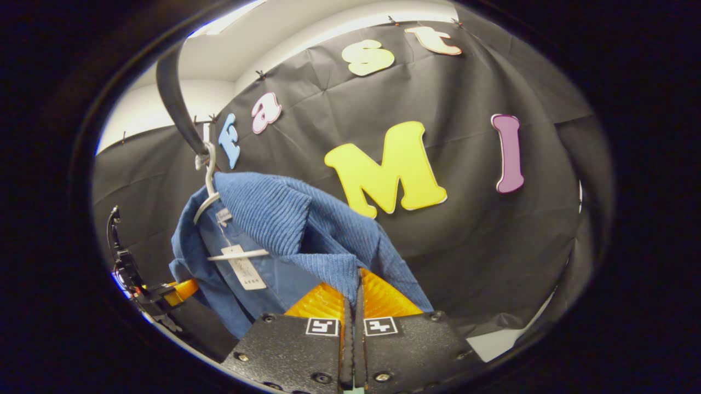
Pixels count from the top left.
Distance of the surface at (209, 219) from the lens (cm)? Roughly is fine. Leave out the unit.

21

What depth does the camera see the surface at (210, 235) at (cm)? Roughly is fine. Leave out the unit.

22

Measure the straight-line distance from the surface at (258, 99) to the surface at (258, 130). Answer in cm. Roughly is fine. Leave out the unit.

24

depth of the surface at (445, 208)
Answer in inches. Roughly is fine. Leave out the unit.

19

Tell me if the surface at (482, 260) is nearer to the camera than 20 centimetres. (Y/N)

N

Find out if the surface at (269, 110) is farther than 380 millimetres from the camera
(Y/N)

Y

